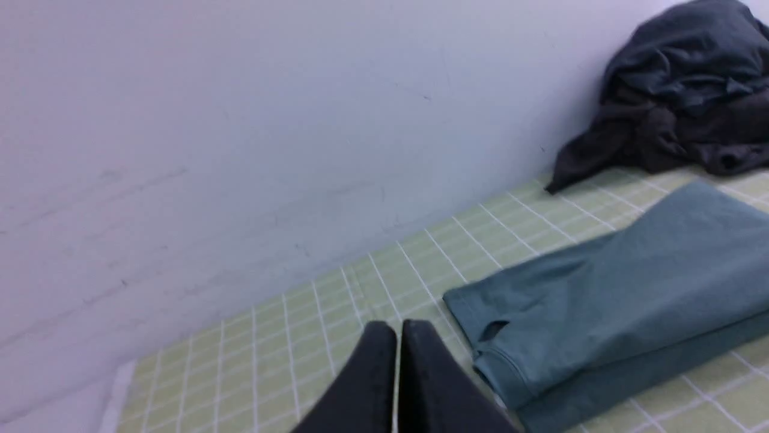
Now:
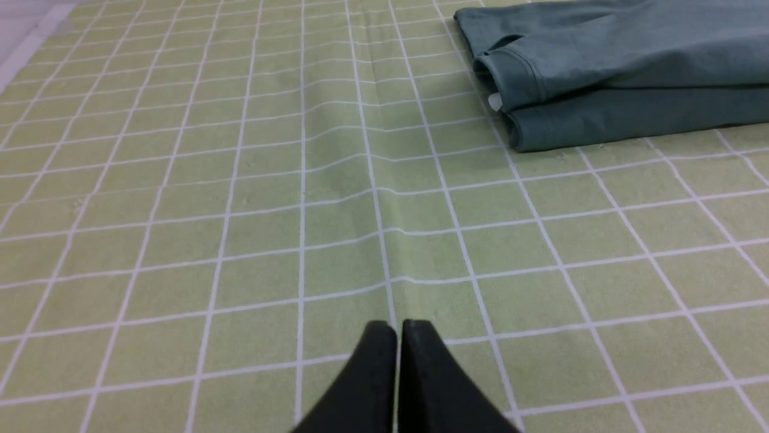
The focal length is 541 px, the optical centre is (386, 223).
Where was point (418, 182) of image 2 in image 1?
out of view
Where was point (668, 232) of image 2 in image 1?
out of view
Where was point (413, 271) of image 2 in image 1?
out of view
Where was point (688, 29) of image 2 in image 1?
[627, 294]
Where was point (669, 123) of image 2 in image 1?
[643, 383]
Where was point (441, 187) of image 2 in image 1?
out of view
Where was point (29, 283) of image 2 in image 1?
out of view
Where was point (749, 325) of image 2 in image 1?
out of view
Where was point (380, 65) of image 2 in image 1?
hidden
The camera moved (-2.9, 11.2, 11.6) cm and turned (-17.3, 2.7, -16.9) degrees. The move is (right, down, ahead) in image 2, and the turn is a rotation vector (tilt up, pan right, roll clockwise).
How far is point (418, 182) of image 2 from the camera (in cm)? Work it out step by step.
Same point in image 1: out of view, so can't triangulate
Depth ≈ 35.7 cm
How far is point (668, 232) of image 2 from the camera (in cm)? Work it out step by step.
Same point in image 1: out of view, so can't triangulate
Depth ≈ 30.8 cm
